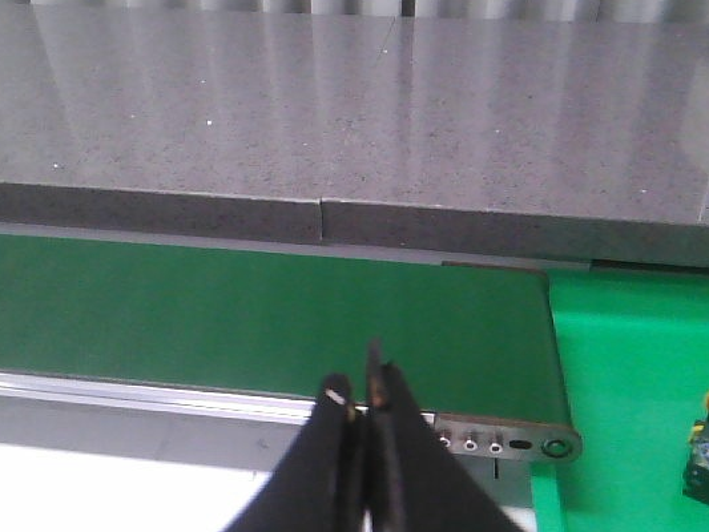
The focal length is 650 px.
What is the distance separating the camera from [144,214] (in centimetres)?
56.4

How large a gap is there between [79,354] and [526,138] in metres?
0.448

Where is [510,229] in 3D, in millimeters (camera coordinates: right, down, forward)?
(125, -30, 527)

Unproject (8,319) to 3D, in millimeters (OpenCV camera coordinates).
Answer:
(-234, 36, 447)

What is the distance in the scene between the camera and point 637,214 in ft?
1.688

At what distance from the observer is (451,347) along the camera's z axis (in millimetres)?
423

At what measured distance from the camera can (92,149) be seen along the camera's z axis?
0.620 m

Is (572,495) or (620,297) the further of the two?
(620,297)

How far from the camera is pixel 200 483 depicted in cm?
42.5

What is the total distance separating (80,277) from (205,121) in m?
0.256

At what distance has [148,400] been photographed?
39.8cm

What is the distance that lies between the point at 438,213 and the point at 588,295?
147 millimetres

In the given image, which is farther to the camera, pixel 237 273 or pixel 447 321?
pixel 237 273

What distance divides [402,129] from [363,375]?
0.334m

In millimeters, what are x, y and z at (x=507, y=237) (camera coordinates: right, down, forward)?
(124, -23, 531)

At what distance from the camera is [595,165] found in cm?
58.9

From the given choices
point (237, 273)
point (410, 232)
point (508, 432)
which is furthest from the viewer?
point (410, 232)

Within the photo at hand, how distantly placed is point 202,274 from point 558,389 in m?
0.259

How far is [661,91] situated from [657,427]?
1.483 feet

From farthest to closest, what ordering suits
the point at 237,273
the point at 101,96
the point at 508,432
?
the point at 101,96 > the point at 237,273 > the point at 508,432

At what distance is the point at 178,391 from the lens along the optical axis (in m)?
0.395

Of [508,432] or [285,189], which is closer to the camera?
[508,432]

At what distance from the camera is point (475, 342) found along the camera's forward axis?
42.7 cm
